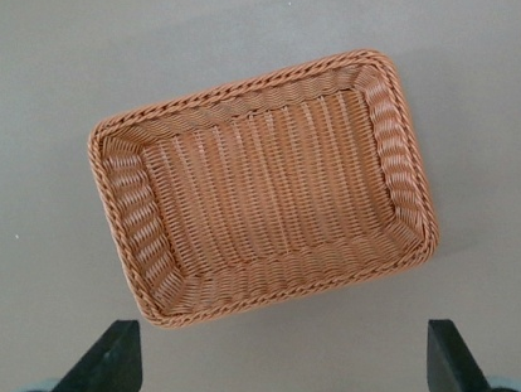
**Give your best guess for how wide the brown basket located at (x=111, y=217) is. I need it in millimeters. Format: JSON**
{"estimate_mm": 240}

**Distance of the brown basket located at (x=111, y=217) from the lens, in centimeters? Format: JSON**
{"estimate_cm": 52.7}

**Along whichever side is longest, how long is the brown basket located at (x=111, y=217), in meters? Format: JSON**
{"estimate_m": 0.341}

